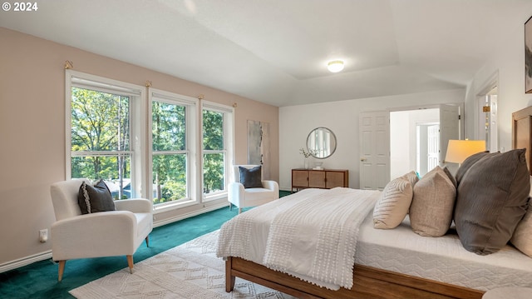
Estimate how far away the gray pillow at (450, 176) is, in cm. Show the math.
Edge pixels: (443, 167), (457, 186)
True size ≈ 16.6 cm
Size in the image = √((457 − 443)² + (186 − 167)²) = 24 px
Focal length ≈ 250 px
Depth = focal length × true size ÷ size in the image = 250 × 16.6 ÷ 24 = 172.9 cm
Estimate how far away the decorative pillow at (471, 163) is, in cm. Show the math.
Edge pixels: (489, 151), (456, 184)
True size ≈ 34.6 cm
Size in the image = √((489 − 456)² + (184 − 151)²) = 47 px
Depth = focal length × true size ÷ size in the image = 250 × 34.6 ÷ 47 = 184.0 cm
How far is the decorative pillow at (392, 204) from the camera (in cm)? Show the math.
Edge pixels: (405, 174), (388, 229)
True size ≈ 38.0 cm
Size in the image = √((405 − 388)² + (229 − 174)²) = 58 px
Depth = focal length × true size ÷ size in the image = 250 × 38.0 ÷ 58 = 163.8 cm
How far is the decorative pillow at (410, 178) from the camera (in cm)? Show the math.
Edge pixels: (401, 175), (414, 185)
True size ≈ 12.8 cm
Size in the image = √((414 − 401)² + (185 − 175)²) = 16 px
Depth = focal length × true size ÷ size in the image = 250 × 12.8 ÷ 16 = 200.0 cm
